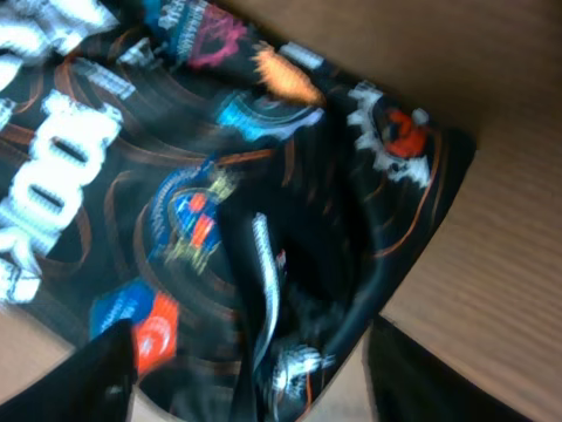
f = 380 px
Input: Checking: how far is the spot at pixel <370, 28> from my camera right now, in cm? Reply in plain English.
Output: That's 16.2 cm.
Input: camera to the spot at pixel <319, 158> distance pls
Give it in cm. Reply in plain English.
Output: It's 14.4 cm away.
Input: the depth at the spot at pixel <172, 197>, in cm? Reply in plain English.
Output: About 15.6 cm.
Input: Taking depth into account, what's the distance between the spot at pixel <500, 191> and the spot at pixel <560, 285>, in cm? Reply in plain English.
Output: I get 4.7 cm.
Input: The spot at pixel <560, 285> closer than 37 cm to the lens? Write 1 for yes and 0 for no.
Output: 1
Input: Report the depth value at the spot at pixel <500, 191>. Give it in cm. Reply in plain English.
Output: About 16.6 cm.
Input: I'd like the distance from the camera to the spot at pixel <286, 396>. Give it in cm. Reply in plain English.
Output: The spot at pixel <286, 396> sits about 16.6 cm away.
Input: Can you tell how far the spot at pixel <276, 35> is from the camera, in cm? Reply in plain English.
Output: Depth: 16.7 cm.
